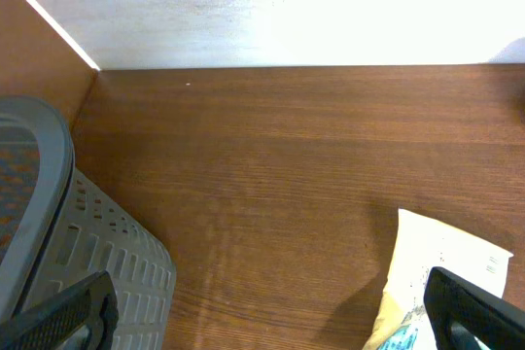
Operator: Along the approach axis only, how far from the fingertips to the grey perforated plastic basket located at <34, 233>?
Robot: 2.6 inches.
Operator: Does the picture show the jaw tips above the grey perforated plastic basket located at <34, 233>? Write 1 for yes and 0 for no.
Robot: 0.
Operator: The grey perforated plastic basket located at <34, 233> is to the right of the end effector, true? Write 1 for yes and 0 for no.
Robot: 0
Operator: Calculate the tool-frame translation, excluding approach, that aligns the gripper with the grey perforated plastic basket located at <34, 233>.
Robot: 5.1 inches to the left; 1.2 inches down.
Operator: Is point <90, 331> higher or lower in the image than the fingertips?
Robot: Lower.
